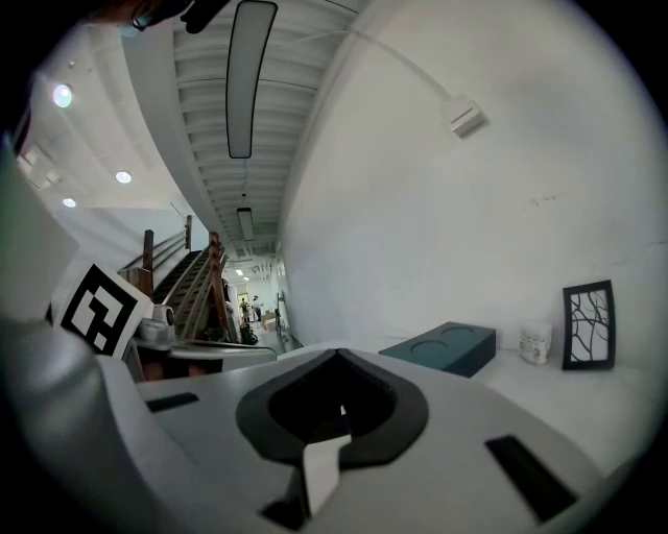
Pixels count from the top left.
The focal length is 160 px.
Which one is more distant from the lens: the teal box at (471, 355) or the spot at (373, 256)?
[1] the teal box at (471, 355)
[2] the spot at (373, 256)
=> [2] the spot at (373, 256)
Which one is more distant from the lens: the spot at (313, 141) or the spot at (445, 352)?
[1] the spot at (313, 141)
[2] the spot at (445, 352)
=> [1] the spot at (313, 141)
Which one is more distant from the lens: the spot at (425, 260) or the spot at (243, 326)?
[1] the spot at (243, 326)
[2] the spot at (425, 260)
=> [1] the spot at (243, 326)
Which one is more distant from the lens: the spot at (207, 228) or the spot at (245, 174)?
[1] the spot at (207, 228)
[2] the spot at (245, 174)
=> [1] the spot at (207, 228)
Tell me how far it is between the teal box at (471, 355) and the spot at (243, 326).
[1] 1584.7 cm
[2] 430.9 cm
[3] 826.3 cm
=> [2] 430.9 cm
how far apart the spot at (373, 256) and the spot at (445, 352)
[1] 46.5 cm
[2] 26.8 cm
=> [1] 46.5 cm
